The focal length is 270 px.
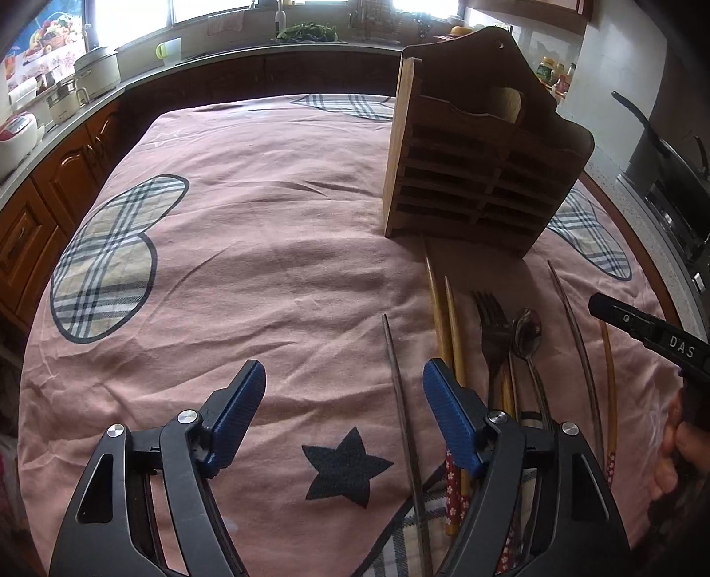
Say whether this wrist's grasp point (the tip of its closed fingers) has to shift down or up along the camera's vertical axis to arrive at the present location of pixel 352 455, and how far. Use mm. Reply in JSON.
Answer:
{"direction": "down", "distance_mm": 49}

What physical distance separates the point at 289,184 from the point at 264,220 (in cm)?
5.4

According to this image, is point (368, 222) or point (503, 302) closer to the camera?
point (503, 302)

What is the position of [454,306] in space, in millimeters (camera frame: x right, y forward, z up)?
(75, 172, -10)

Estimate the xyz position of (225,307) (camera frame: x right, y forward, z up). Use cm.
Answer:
(-7.5, 16.5, -1.1)

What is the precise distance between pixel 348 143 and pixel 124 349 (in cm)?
31.2

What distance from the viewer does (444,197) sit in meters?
0.18

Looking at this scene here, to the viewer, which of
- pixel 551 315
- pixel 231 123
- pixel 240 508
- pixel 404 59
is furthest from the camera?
pixel 231 123

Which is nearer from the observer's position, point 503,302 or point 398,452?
point 398,452

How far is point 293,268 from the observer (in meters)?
0.19

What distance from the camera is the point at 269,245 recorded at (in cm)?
19.7

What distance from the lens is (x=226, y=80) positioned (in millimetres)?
861

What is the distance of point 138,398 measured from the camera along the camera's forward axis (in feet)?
0.41

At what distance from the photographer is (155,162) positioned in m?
0.27

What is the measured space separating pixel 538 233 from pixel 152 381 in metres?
0.31

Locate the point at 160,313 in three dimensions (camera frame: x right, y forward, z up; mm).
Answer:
(-123, 157, -15)

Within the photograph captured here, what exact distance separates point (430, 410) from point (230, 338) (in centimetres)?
12.4

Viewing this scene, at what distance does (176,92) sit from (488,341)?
1.44 m

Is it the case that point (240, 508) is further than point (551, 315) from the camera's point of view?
No

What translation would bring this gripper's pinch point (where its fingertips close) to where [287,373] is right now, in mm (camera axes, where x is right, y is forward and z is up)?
(-30, 15, -11)

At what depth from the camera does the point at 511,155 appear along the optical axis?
14.1 cm

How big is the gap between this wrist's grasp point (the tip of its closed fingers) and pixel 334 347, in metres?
0.03

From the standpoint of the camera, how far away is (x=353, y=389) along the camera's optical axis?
5.66 inches

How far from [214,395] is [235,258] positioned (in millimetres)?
124

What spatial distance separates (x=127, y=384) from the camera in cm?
12.7

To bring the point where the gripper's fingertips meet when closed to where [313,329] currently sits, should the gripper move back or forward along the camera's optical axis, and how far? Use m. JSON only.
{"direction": "forward", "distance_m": 0.033}

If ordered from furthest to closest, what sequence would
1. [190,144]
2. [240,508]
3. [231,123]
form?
[231,123], [190,144], [240,508]
